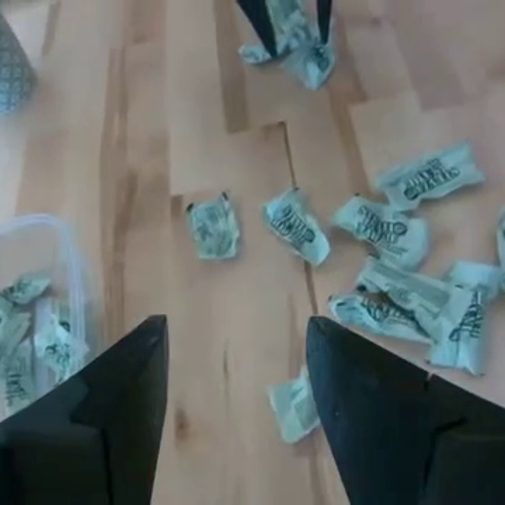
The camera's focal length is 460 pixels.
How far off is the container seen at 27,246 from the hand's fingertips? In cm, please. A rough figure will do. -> ~27 cm
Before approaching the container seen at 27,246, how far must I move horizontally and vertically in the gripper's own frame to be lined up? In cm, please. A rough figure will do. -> left: 14 cm; down: 5 cm
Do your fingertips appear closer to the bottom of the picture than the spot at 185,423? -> no
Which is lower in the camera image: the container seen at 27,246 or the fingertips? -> the fingertips
